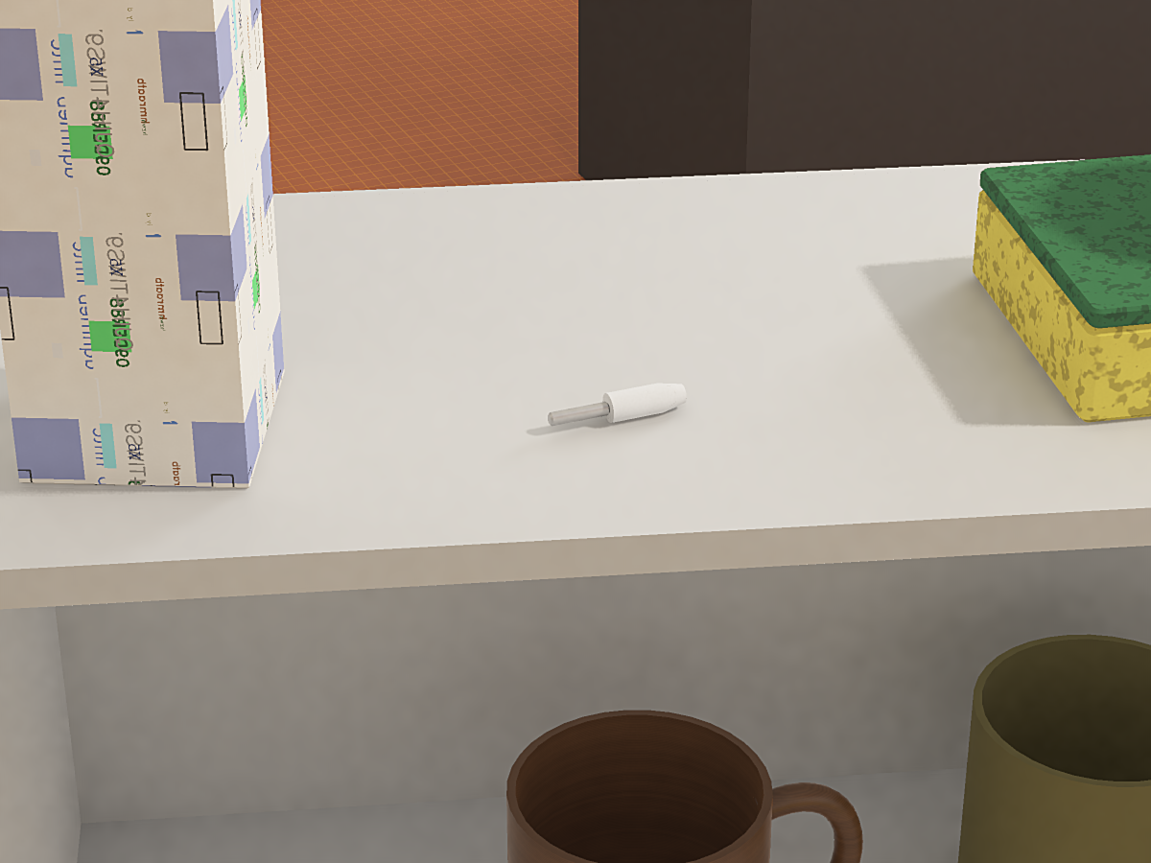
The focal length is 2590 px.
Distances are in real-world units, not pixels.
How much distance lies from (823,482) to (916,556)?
33 mm

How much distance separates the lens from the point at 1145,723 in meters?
0.946

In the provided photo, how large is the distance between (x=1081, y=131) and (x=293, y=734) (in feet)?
8.576

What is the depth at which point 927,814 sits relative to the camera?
996 mm

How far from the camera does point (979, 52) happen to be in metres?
3.294

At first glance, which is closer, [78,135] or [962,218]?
[78,135]

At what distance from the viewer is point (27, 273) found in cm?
67.7

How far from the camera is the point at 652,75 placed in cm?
342.4

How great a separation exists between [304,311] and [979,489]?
22.1 centimetres

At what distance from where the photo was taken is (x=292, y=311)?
0.799m

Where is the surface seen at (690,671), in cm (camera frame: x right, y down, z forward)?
(4.4, 9.1, 98.5)

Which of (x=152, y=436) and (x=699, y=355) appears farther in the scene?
(x=699, y=355)

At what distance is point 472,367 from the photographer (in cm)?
76.7

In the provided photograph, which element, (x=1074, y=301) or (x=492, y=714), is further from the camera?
(x=492, y=714)

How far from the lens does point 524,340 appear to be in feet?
2.566

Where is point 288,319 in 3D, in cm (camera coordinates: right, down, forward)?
(-8.8, -3.4, 79.4)

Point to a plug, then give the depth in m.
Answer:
(625, 404), 0.734 m

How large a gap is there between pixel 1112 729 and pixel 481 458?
1.111 ft
